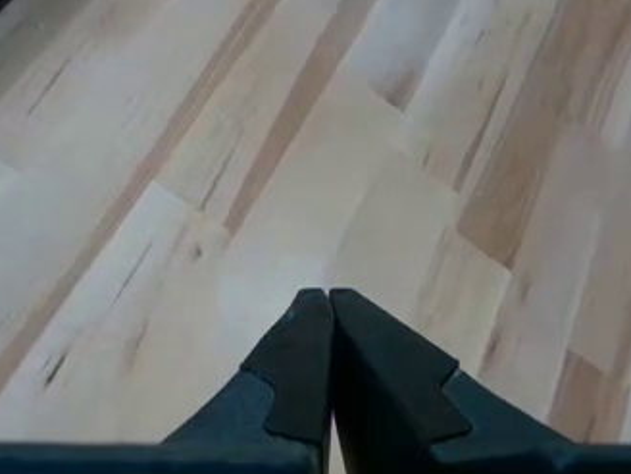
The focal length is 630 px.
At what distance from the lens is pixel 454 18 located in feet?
1.216

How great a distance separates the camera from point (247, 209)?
283mm

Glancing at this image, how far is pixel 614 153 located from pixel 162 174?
280 mm

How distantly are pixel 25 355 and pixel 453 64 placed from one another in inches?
10.61

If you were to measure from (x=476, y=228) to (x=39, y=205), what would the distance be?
0.702 ft

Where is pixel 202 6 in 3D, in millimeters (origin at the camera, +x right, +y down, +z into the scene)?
(-56, -115, 303)

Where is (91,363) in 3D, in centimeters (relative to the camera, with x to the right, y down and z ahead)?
(-8.7, 4.9, 23.9)

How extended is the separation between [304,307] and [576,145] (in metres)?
0.330

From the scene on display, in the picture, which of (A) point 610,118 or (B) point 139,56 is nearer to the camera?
(B) point 139,56

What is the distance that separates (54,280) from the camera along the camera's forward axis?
9.50 inches

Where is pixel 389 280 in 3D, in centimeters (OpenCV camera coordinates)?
(3.5, 2.0, 30.2)

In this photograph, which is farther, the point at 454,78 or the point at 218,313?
the point at 454,78

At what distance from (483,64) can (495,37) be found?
25mm

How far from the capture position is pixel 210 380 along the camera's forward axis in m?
0.255

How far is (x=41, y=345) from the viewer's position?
0.233 meters

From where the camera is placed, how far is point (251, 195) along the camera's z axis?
0.286 m

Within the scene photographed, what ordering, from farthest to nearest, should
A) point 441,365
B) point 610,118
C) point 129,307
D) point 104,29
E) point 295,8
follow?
point 610,118 → point 295,8 → point 104,29 → point 129,307 → point 441,365

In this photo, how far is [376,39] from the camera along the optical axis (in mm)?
342

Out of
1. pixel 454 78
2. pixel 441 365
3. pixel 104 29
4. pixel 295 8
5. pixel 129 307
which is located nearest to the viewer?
pixel 441 365

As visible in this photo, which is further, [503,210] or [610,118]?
[610,118]

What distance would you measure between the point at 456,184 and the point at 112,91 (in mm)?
181

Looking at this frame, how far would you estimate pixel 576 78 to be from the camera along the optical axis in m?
0.398

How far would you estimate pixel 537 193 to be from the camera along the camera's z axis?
35.6 centimetres
